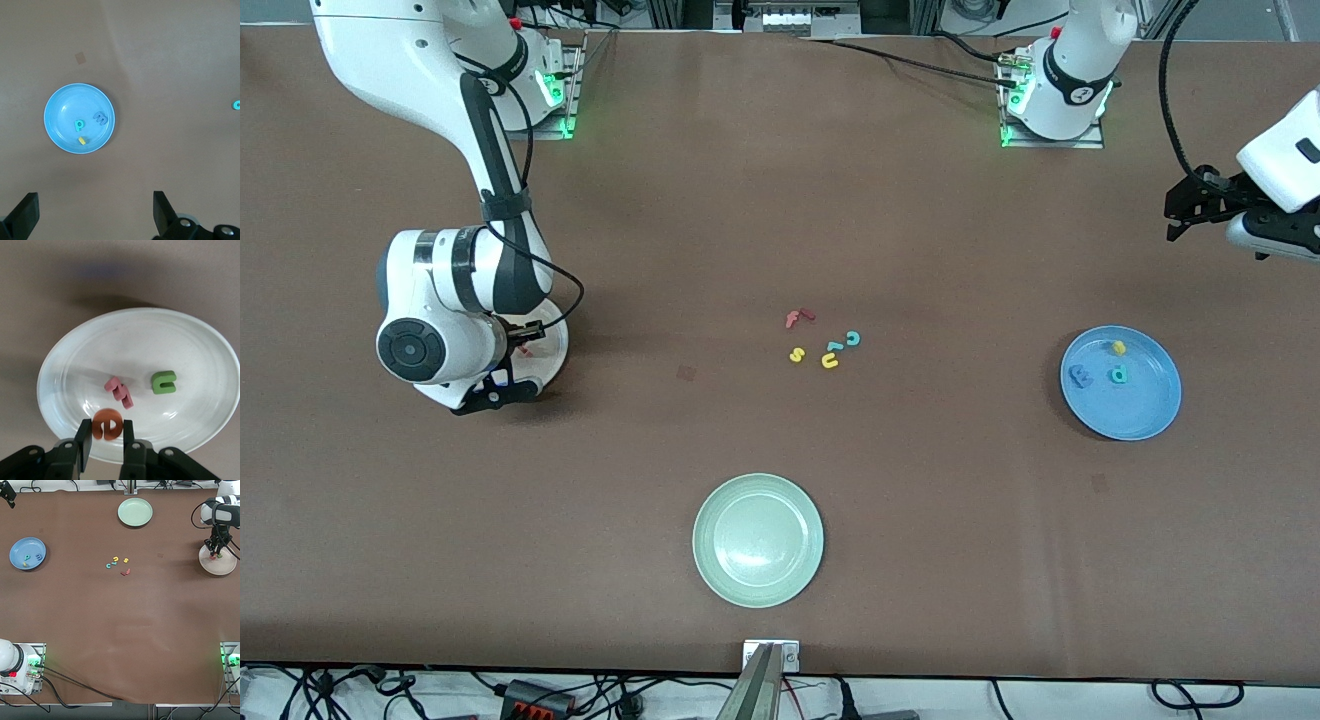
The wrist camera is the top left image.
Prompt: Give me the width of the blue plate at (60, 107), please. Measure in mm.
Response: 198mm.

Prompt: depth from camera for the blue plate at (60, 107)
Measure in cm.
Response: 55.3cm.

